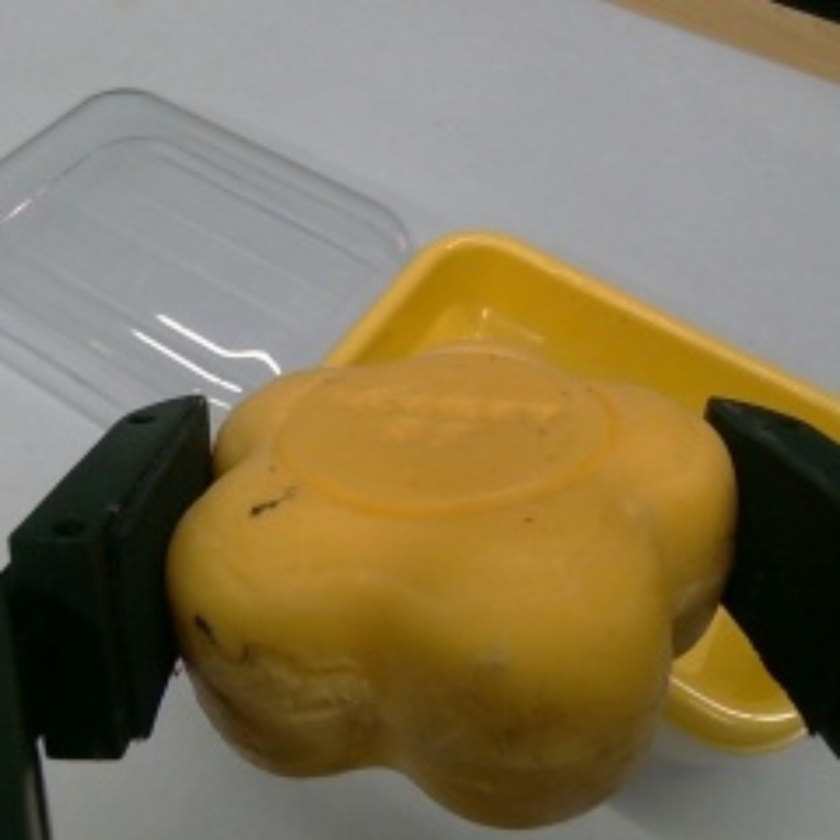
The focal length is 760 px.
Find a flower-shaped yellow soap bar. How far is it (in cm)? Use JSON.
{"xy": [446, 565], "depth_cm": 6.8}
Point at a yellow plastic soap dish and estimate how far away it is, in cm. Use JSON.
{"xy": [477, 288], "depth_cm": 21.6}
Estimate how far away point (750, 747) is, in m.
0.148
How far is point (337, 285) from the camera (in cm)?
24.5
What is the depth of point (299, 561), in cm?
7.1
